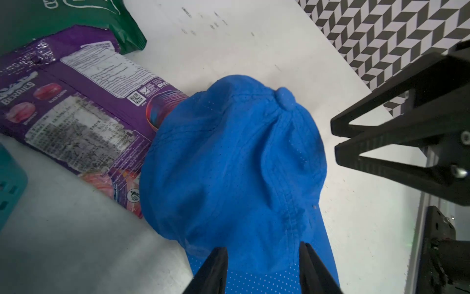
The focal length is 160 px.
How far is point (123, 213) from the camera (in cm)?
15.7
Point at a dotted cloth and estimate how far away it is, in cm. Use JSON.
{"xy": [243, 283], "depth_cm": 16.5}
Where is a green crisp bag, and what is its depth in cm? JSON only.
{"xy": [52, 16], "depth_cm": 16.2}
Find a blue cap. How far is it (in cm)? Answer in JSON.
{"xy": [234, 168], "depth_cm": 12.0}
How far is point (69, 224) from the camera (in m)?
0.141
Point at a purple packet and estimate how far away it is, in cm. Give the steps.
Position in the image: (85, 106)
Edge pixels: (56, 161), (121, 55)
Size in pixels = sqrt((121 - 56)^2 + (161 - 55)^2) = 124 px
Physical size ≈ 11.6 cm
Depth = focal length * physical size / size in pixels = 160 * 11.6 / 124 = 15.0 cm
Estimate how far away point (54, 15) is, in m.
0.163
